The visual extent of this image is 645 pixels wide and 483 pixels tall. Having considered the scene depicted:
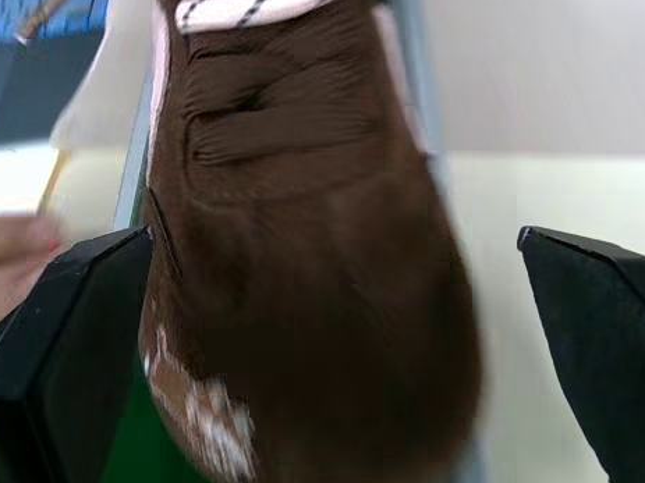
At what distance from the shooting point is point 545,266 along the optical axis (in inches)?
3.99

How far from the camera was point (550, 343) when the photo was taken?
0.099 m

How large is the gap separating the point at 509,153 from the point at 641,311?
0.135 m

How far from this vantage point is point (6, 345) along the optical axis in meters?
0.064

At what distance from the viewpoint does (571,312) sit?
9.2 cm

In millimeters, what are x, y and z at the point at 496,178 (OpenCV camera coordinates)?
(60, -22, 193)

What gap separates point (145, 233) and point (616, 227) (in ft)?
0.506

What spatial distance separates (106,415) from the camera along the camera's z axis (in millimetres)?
77

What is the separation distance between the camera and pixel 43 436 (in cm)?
6.2

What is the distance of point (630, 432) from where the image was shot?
0.077 m

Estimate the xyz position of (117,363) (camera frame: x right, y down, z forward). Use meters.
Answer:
(-0.031, 0.019, 0.082)

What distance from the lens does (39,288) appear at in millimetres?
73
